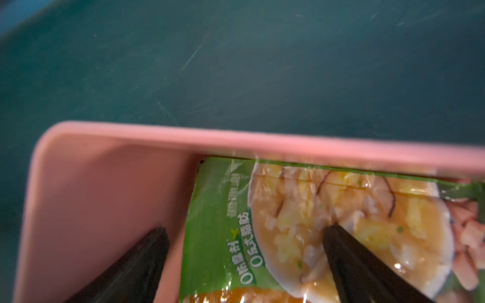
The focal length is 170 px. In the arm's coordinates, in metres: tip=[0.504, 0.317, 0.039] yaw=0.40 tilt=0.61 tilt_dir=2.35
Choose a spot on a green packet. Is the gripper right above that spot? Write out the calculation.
Green packet: pixel (263, 207)
Spot straight below the gripper: (250, 245)
Error right in the picture ≈ 0.009 m
Error up in the picture ≈ 0.020 m
Picture right, in the arm's axes = (cos(yaw), sin(yaw)) = (cos(0.40), sin(0.40)) = (0.921, 0.389)
Picture up, in the arm's axes = (-sin(yaw), cos(yaw)) = (-0.389, 0.921)
Move = error right · picture right + error up · picture up = 0.009 · (0.921, 0.389) + 0.020 · (-0.389, 0.921) = (0.001, 0.022) m
Target = tip + move = (0.504, 0.317) + (0.001, 0.022) = (0.505, 0.339) m
Length of the move = √(0.001² + 0.022²) = 0.022 m
Lined up (within 0.02 m)? 0.022 ≥ 0.02, so no
